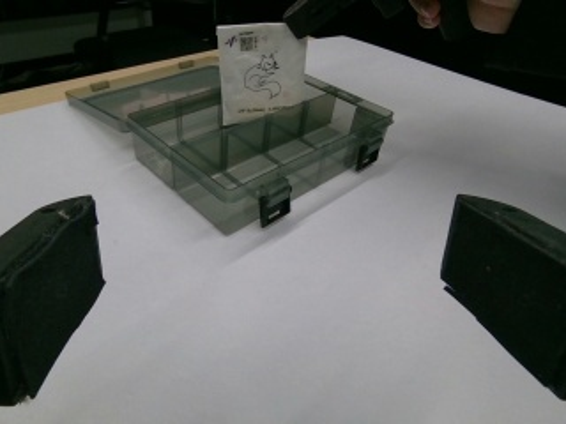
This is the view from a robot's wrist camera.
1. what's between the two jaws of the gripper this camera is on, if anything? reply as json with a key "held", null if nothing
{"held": null}
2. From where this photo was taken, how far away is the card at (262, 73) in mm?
337mm
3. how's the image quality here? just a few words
a bit dim, soft and grainy
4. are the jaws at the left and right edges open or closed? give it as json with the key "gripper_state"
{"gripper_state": "open"}
